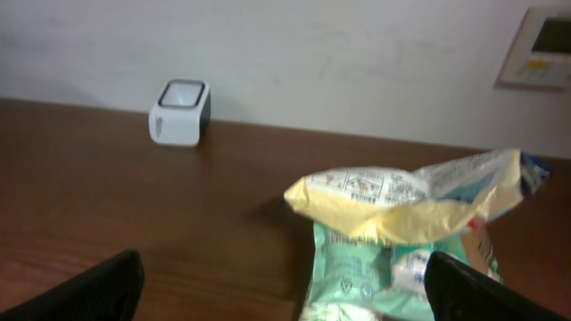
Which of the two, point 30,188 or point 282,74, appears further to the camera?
point 282,74

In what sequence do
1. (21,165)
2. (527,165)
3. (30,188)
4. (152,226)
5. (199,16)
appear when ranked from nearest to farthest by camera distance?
(527,165) < (152,226) < (30,188) < (21,165) < (199,16)

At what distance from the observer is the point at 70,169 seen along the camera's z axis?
43.5 cm

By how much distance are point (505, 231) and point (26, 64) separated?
3.132 feet

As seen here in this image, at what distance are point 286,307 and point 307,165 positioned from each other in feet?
0.870

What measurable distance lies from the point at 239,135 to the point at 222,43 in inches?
7.21

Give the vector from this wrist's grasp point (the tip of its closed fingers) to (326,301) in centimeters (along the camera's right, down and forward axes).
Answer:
(3.5, 7.7, 13.1)

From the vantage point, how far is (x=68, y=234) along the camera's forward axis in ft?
1.065

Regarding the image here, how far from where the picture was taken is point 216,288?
0.908 feet

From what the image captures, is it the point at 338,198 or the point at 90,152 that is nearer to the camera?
the point at 338,198

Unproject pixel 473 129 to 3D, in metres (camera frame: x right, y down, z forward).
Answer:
(0.391, -0.061, 0.589)

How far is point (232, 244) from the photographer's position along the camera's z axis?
32.7 centimetres

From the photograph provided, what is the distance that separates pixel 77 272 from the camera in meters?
0.281

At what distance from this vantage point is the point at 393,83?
1.853 feet

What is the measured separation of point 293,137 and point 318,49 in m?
0.176

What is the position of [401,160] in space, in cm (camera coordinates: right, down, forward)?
(21.9, 0.1, 53.5)

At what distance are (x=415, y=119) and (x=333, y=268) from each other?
454 mm

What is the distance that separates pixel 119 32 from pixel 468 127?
736 mm

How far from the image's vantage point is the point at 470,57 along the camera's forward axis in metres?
0.526

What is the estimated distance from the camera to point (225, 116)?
0.642m

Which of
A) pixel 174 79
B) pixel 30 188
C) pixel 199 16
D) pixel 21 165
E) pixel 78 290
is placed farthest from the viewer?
pixel 174 79

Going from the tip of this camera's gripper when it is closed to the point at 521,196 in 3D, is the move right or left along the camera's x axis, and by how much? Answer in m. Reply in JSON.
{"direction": "right", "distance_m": 0.143}

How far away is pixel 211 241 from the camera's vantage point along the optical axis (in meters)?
0.329

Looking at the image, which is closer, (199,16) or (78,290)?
(78,290)

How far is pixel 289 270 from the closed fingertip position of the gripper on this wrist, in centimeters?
22.2

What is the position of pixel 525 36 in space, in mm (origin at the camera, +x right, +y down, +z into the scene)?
(418, -212, 494)

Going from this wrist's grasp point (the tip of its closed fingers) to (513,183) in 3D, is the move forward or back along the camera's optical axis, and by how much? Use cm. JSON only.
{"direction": "forward", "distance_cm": 8.6}
